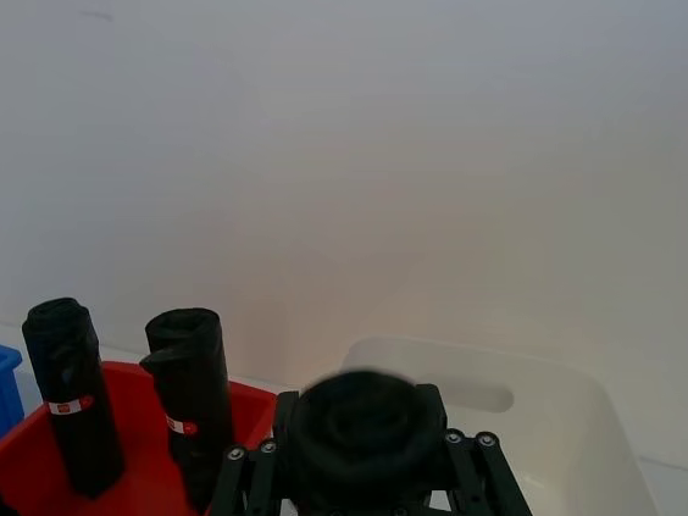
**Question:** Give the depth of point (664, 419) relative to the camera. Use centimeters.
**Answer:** Roughly 41.4 cm.

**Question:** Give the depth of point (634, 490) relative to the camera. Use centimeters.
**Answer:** Roughly 27.7 cm.

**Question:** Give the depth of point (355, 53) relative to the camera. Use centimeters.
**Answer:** Roughly 36.5 cm.

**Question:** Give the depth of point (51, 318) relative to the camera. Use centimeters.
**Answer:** Roughly 32.1 cm.

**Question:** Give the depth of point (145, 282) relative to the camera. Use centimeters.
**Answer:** Roughly 50.9 cm.

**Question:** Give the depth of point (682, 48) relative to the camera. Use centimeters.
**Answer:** Roughly 30.9 cm.

